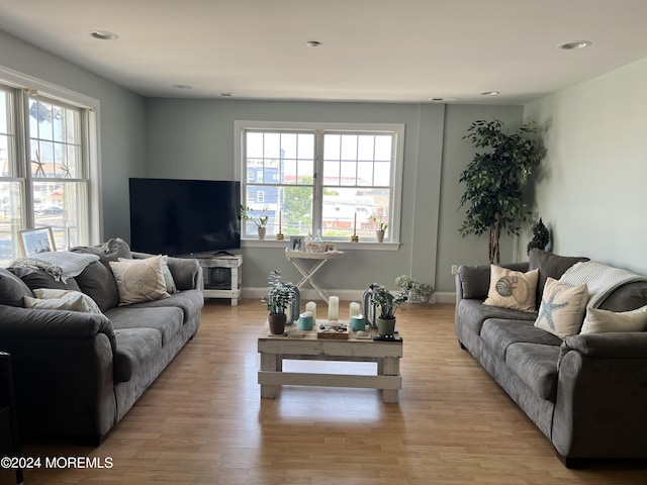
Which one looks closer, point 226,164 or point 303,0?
point 303,0

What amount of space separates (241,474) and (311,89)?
3.70 m

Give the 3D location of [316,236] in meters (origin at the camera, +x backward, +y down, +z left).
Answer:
(-5.75, -0.07, 0.08)

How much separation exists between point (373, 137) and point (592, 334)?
3867mm

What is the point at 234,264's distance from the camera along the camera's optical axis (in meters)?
5.41

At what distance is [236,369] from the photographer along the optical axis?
3615 millimetres

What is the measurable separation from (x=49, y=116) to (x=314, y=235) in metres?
3.00

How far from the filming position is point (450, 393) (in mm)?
3301

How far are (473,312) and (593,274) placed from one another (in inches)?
35.7

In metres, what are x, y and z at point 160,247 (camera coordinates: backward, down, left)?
(-5.04, 0.05, 1.72)

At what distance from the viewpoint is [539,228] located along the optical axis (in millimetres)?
4820

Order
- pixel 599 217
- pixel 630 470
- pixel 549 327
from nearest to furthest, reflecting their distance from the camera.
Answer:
pixel 630 470
pixel 549 327
pixel 599 217

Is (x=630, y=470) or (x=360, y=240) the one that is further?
(x=360, y=240)

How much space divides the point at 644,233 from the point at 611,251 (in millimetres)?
425

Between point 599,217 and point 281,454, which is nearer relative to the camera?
point 281,454

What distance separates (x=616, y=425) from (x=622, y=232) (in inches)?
71.6

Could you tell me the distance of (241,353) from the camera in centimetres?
396

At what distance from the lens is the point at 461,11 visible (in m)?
2.56

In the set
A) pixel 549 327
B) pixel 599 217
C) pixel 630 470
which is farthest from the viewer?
pixel 599 217

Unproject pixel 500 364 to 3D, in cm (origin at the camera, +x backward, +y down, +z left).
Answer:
(-325, 83, -120)

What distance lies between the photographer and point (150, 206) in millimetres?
4980

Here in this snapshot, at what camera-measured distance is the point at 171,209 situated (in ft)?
16.8

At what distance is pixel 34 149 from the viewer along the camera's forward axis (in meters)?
3.73
